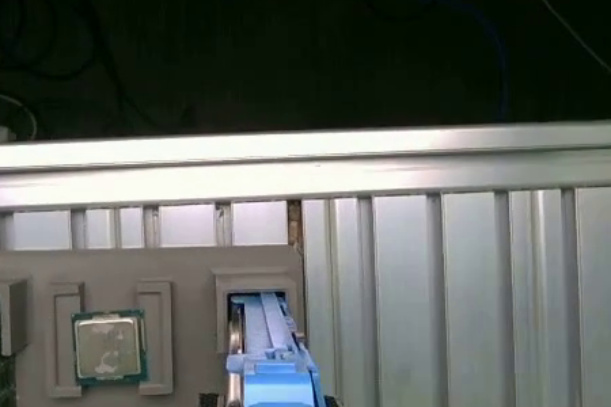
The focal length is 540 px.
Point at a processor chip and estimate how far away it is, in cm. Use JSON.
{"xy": [110, 342], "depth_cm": 27.5}
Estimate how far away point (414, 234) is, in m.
0.30
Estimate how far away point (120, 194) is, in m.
0.30
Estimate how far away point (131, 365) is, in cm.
27.6
